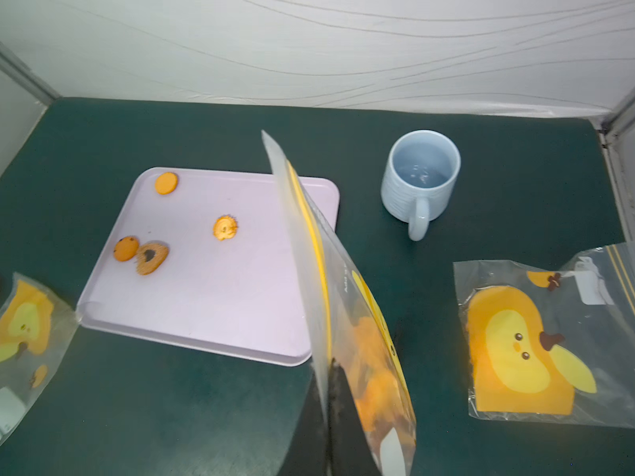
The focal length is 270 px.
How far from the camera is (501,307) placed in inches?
12.68

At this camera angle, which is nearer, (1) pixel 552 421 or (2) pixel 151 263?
(1) pixel 552 421

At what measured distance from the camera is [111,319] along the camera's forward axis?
0.428m

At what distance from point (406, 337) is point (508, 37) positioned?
427 mm

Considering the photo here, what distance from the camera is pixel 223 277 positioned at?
1.401 feet

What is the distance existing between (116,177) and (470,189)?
0.666m

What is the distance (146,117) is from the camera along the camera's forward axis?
60.9 centimetres

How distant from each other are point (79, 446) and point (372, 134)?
2.029 feet

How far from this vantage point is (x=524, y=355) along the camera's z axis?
0.982 ft

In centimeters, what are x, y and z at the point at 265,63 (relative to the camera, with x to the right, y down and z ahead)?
(-9.9, -31.2, 50.7)

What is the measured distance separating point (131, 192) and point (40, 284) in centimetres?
20.2

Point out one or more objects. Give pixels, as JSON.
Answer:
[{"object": "clear resealable bag", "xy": [363, 350]}]

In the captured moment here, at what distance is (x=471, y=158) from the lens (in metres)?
0.445

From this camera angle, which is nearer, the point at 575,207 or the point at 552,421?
the point at 552,421

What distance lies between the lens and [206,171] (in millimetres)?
516

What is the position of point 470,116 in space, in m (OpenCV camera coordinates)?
(0.283, -0.210, 0.481)

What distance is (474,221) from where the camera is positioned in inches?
15.83

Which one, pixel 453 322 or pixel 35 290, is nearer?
pixel 453 322
